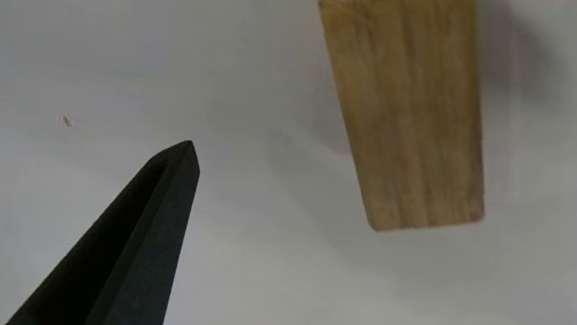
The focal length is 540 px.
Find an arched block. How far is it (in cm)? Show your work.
Position in the image: (403, 90)
Edges: (339, 99), (479, 76)
Apparent span = √((479 - 339)² + (99 - 76)²) = 142 px
Real span ≈ 2.9 cm
Depth = focal length × real span / apparent span = 540 × 2.9 / 142 = 11.0 cm
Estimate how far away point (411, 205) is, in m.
0.13
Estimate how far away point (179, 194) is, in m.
0.11
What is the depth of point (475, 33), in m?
0.10
